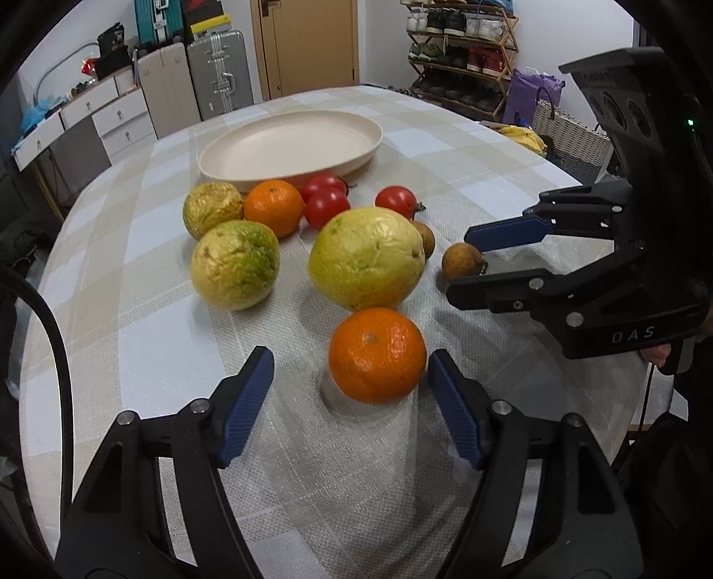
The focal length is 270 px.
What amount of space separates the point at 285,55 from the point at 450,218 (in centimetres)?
330.8

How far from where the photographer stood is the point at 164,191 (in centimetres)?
30.8

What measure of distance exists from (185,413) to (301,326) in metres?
0.107

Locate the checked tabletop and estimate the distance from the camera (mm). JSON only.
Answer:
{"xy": [133, 320], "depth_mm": 175}

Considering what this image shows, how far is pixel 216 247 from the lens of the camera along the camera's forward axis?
0.144 m

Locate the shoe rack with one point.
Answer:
(463, 49)

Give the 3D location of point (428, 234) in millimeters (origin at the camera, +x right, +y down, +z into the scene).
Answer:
(55, -32, 185)

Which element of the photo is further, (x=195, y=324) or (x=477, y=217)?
(x=477, y=217)

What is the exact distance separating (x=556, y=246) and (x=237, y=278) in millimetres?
273

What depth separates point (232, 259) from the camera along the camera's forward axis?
145mm

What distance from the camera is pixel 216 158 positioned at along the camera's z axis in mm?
314

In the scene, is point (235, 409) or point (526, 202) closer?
point (235, 409)

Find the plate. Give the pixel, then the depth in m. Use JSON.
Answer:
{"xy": [289, 149], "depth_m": 0.341}

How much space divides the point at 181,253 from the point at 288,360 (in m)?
0.158

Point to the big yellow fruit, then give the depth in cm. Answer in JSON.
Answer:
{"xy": [366, 258], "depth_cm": 13.1}

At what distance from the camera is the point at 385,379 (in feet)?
0.354

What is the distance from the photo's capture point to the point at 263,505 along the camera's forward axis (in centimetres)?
9.8

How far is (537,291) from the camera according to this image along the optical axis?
3.49 inches

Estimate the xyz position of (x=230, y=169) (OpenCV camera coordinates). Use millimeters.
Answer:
(-155, -144, 311)

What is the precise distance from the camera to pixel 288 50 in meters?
2.238

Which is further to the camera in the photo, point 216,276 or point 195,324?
point 195,324
